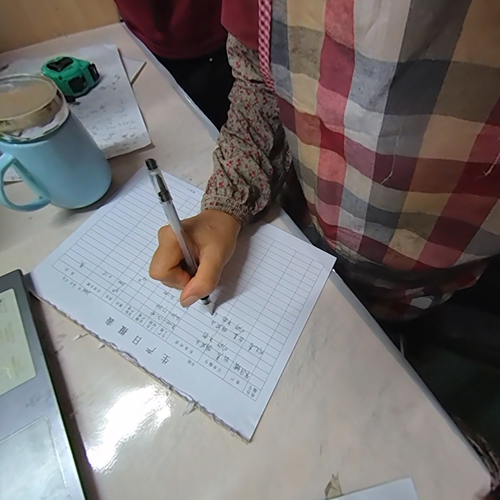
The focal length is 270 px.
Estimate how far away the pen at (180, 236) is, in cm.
25.2
